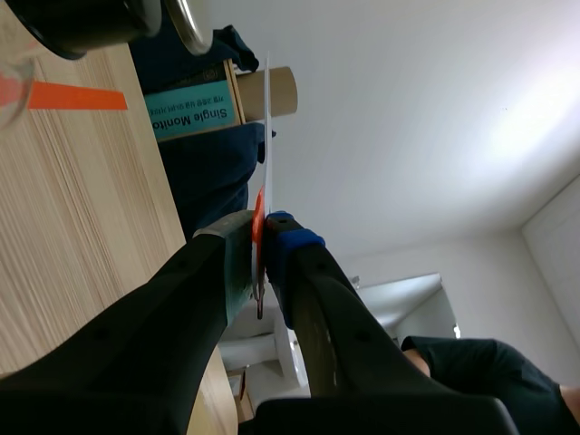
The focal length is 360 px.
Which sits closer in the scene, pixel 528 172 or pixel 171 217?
pixel 171 217

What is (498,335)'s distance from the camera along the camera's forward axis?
6.902 ft

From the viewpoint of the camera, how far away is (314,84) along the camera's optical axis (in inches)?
43.19

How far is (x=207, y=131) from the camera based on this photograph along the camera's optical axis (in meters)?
0.54

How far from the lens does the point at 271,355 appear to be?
84.92 inches

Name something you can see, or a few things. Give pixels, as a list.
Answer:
- paddle (268, 126)

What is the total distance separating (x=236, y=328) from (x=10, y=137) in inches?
89.77

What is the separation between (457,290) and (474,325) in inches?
8.96

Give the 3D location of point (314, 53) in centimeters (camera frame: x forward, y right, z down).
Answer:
(100.1, 5.5, -46.1)

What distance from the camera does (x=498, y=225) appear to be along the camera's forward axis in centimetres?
220.9

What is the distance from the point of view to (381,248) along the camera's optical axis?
2.30 m

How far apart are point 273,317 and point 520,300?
5.089 ft

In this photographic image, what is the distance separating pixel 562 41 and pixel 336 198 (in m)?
0.99

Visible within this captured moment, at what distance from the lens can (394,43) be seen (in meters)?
1.00

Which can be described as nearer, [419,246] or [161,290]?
[161,290]

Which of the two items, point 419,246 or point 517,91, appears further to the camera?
point 419,246

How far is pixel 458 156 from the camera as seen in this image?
151.7 cm

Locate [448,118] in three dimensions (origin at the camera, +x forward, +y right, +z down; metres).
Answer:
(1.301, 0.563, -0.359)
